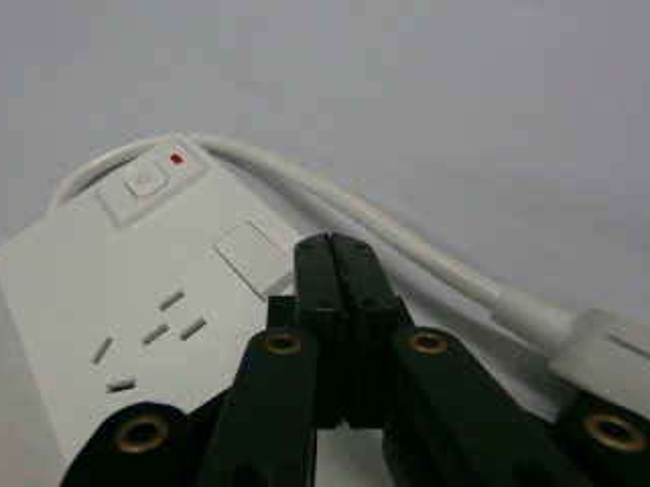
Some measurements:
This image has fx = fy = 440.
Point to the square push switch. It may not be in the frame, in which case answer N/A.
[145, 181]
Camera distance of the surface at [380, 147]? Tell me briefly.
The distance from the camera to the surface at [380, 147] is 186 mm.
